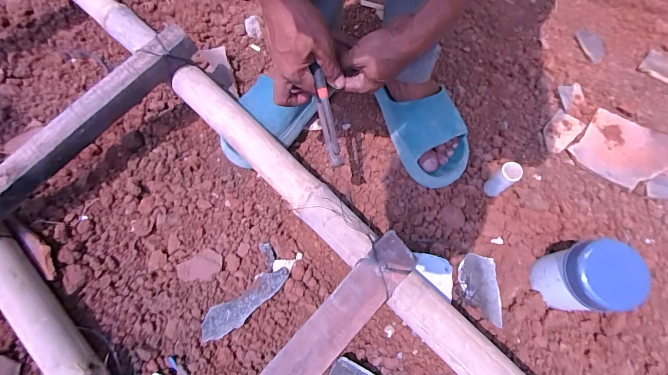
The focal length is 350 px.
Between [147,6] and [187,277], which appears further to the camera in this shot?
[147,6]

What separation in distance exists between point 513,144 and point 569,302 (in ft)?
0.96

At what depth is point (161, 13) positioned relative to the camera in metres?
0.76

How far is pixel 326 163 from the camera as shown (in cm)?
63.4

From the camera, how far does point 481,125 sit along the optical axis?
0.67 m

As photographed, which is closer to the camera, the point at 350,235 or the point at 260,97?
the point at 350,235

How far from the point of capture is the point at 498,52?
74.1 centimetres

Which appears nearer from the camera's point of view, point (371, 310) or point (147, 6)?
point (371, 310)

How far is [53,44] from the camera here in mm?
723

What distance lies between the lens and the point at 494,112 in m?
0.69

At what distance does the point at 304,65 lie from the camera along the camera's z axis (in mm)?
421

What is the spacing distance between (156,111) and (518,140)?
686 millimetres

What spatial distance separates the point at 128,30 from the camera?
59.7 centimetres

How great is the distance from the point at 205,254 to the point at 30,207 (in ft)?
0.96

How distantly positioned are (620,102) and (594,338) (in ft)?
1.53

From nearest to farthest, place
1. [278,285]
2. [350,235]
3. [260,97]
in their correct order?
[350,235] → [278,285] → [260,97]

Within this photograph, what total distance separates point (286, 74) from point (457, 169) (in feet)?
1.10

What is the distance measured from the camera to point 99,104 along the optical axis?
0.51m

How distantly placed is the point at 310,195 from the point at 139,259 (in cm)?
31.1

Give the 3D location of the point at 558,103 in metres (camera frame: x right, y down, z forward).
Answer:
(0.445, -0.166, 0.693)

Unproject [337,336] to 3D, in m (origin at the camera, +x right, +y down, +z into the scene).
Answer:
(0.004, 0.172, 0.400)

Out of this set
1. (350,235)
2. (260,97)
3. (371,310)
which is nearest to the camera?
(371,310)

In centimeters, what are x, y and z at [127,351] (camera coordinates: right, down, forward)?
(-29.8, 23.8, 50.3)
